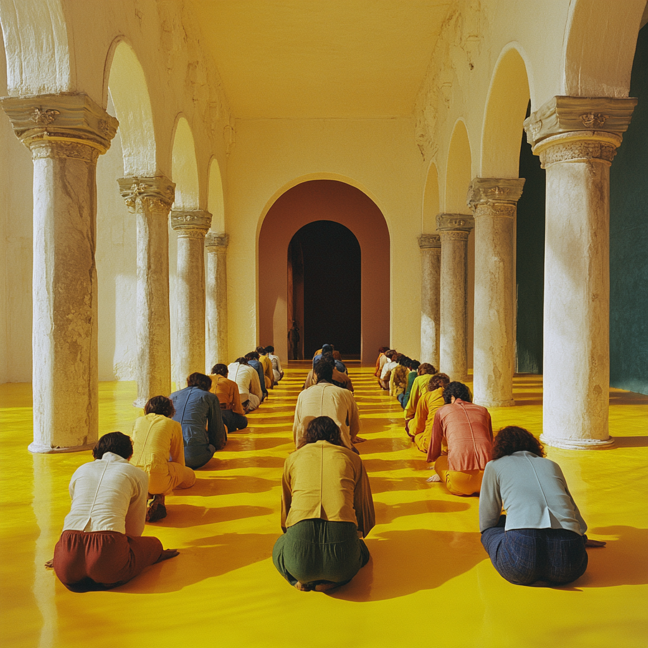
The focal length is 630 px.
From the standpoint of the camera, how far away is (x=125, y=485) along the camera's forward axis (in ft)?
11.8

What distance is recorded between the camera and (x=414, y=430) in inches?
285

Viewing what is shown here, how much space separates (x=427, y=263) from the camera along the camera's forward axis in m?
17.3

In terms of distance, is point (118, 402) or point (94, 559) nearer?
point (94, 559)

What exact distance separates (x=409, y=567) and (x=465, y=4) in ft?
35.1

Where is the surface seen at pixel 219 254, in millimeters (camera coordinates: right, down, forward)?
(-2895, -1944, 17406)

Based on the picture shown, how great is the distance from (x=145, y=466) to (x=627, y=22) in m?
6.74

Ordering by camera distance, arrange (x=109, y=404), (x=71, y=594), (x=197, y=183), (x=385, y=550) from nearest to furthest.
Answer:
(x=71, y=594) → (x=385, y=550) → (x=109, y=404) → (x=197, y=183)

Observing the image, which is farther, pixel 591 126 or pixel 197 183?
pixel 197 183

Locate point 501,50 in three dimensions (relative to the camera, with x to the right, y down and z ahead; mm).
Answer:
(2630, -4045, 9273)

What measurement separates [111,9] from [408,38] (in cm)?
743

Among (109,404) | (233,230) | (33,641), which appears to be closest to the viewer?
(33,641)

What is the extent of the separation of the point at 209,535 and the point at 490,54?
28.9ft

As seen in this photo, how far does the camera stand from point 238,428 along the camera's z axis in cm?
853

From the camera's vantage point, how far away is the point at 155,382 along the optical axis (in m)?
10.2

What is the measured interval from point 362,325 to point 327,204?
4459mm

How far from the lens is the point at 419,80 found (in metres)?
15.7

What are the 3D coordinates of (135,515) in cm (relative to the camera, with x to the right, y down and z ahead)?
(-111, 112, 368)

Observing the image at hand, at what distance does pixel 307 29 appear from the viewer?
1298 cm

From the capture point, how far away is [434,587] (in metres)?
3.46

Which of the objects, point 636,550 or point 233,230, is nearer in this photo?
point 636,550

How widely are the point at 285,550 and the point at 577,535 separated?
157cm

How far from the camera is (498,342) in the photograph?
10.5 m
